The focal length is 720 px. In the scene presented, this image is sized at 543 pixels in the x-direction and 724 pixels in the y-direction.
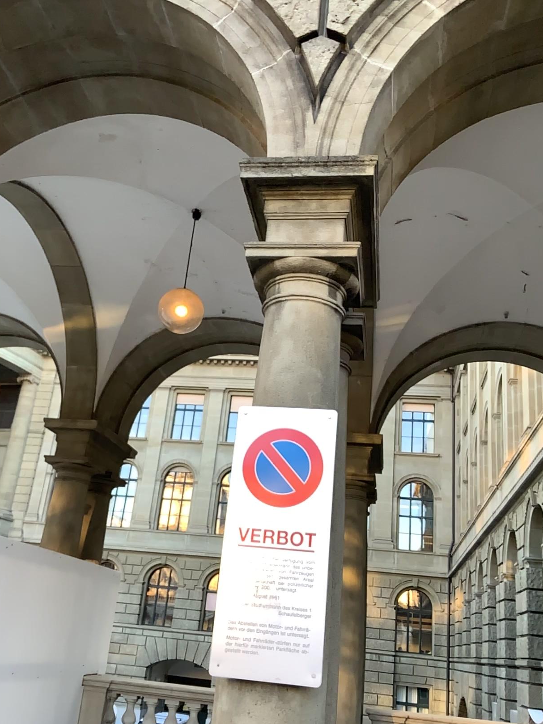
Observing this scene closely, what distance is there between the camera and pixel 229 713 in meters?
2.46

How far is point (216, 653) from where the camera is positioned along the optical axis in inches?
100

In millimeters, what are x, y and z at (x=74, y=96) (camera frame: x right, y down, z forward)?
(-1305, -1762, 4783)

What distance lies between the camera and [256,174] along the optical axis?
329cm

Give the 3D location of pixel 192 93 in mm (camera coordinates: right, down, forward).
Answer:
(-495, -1683, 4518)

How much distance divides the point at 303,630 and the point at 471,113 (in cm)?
325

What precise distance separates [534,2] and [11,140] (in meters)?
3.37

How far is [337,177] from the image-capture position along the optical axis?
3.22 metres

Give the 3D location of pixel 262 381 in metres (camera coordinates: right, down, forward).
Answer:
(-0.04, 0.09, 3.07)

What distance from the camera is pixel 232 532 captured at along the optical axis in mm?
2682

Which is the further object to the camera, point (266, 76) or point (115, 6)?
point (115, 6)

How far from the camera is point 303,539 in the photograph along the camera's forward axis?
2.64 meters

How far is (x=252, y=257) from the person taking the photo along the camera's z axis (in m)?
3.20

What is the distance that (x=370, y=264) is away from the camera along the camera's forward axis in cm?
369

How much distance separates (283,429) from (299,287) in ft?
2.20

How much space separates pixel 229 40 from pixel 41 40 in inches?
53.9

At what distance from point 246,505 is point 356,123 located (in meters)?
1.86

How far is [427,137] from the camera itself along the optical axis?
4286 mm

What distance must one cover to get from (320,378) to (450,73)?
6.99 feet
